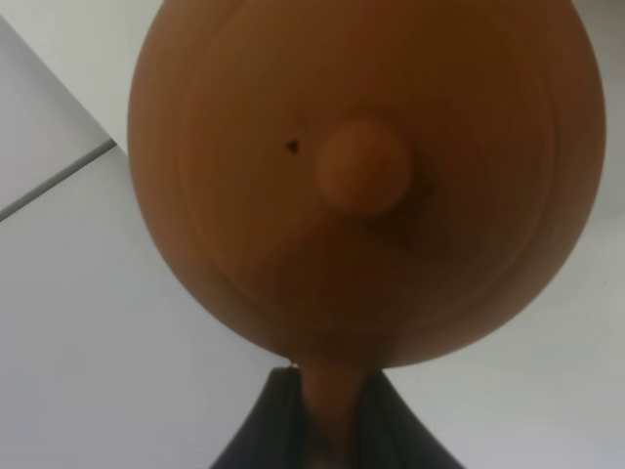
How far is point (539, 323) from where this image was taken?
0.23 meters

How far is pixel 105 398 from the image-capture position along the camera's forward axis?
302 mm

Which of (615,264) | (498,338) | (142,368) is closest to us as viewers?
(615,264)

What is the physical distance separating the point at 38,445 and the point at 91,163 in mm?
139

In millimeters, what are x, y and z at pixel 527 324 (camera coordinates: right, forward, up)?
(85, 233, -36)

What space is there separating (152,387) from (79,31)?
176mm

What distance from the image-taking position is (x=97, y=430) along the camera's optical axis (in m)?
0.30

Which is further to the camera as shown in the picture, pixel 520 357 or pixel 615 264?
pixel 520 357

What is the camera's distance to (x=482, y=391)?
277 millimetres

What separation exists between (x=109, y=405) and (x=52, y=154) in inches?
5.02

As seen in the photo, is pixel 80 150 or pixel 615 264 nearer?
pixel 615 264

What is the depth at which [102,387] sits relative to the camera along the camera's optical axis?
0.30m

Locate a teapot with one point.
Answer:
(361,176)

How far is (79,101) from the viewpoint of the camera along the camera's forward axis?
0.943 ft

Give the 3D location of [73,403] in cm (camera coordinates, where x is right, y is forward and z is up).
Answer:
(-11.7, 29.5, -8.4)

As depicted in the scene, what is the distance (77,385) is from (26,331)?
0.04 m

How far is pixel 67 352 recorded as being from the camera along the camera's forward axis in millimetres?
293

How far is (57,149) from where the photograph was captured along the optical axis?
29.1 centimetres
